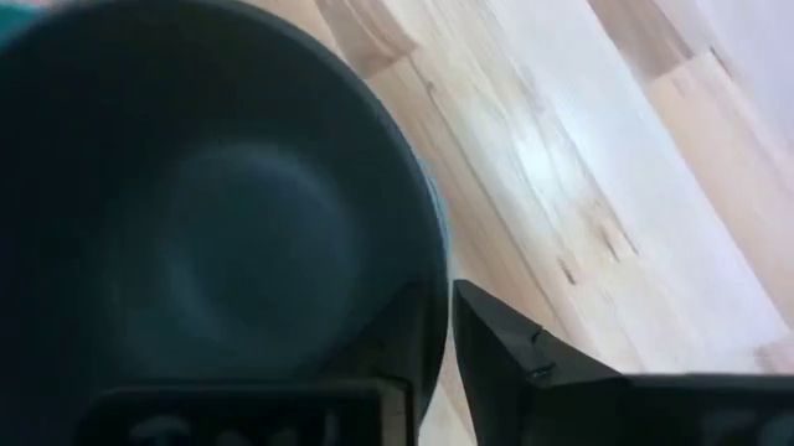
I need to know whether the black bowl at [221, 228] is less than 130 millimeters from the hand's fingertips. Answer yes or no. yes
